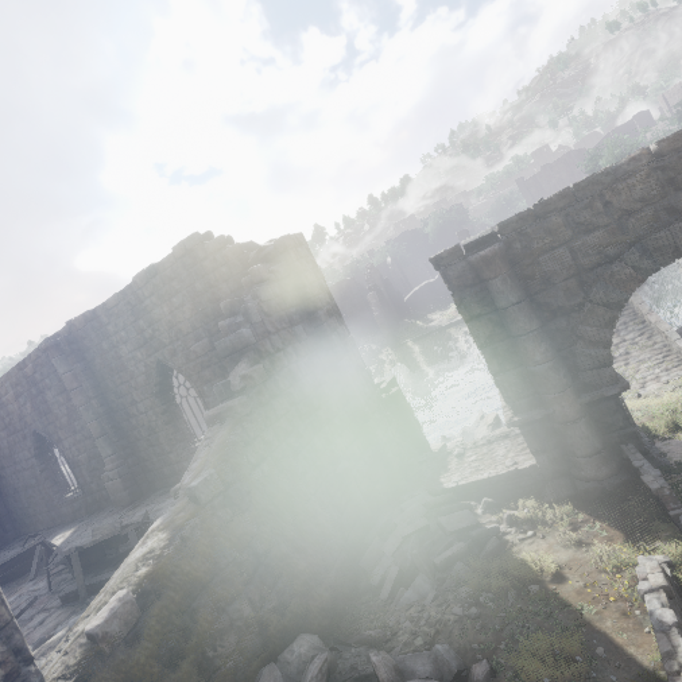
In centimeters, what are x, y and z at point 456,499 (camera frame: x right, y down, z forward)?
(255, 354, 1012)

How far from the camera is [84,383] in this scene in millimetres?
15371

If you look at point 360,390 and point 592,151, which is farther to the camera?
point 592,151

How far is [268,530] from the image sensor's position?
298 inches

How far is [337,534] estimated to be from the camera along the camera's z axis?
919cm

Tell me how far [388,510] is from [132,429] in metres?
10.2

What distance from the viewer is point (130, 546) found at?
10864 mm

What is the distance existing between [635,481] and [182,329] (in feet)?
39.3

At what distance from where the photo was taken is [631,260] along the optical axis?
7.96 metres

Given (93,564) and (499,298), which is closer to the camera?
(499,298)

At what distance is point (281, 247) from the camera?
36.9 ft

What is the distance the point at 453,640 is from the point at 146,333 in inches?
472

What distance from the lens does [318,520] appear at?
875 cm

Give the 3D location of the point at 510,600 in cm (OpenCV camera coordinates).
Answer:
(255, 394, 701)

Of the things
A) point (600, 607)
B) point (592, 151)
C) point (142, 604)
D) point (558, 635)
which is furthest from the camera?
point (592, 151)

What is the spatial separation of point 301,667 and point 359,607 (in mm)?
1923

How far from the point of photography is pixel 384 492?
11.4 metres

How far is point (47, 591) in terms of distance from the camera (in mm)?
10858

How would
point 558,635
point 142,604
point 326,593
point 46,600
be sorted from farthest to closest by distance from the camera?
point 46,600, point 326,593, point 558,635, point 142,604

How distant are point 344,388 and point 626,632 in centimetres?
722

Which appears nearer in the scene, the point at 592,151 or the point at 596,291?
the point at 596,291

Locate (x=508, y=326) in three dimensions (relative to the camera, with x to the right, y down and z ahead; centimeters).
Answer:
(330, -30, 878)

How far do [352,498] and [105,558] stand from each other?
668 centimetres
